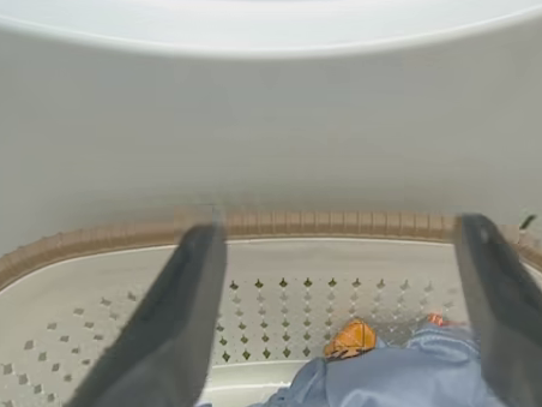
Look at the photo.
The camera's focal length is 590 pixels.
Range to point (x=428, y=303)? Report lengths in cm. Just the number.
30.3
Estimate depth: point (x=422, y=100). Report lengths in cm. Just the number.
22.2
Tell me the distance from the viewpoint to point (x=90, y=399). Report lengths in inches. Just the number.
3.1
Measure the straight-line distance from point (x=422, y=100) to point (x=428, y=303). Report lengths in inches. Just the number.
4.9
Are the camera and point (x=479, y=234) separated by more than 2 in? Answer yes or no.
Yes.
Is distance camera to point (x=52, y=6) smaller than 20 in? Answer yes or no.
Yes.
